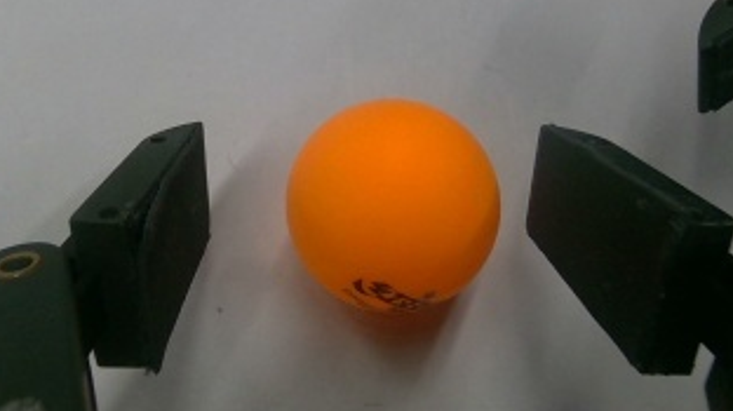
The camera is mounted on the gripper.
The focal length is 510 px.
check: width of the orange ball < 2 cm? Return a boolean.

False

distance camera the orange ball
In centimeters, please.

8.1 cm from the camera.

